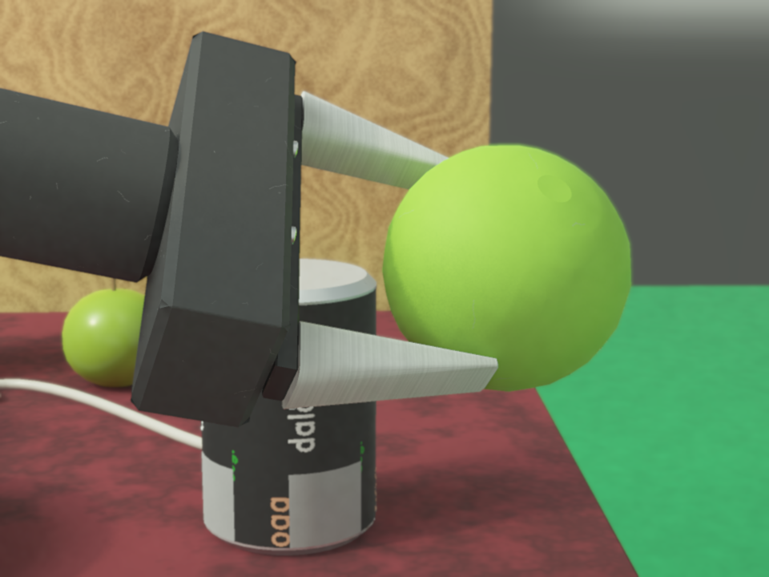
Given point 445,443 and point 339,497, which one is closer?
point 339,497

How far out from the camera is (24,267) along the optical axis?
1.03 metres

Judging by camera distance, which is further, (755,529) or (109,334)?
(755,529)

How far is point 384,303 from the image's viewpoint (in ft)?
3.46

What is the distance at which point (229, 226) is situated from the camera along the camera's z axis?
1.003 feet

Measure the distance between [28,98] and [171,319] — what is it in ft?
0.25

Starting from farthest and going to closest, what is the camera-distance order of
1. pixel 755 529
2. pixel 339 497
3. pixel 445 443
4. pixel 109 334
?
pixel 755 529
pixel 109 334
pixel 445 443
pixel 339 497

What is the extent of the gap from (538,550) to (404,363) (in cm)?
20.7

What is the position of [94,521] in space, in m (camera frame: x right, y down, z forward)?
(-0.125, 0.101, 0.520)

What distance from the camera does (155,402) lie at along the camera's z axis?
0.31 m

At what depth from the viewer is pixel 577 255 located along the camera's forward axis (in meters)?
0.33

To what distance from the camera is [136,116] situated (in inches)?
39.82

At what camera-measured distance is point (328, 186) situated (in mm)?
1030

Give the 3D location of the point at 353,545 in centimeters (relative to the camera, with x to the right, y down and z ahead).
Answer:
(-1.3, 10.6, 49.7)

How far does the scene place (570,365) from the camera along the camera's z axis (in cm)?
33.9

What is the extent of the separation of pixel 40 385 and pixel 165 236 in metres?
0.42

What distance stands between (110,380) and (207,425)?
0.736 ft

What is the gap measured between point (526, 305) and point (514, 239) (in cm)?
1.8

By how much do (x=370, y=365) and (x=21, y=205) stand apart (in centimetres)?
9.7

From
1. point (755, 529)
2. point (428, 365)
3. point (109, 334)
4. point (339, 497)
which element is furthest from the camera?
point (755, 529)

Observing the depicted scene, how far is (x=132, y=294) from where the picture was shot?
0.71m

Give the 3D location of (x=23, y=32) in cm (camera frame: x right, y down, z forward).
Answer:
(-29.9, -21.2, 99.4)

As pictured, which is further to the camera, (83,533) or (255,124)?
(83,533)
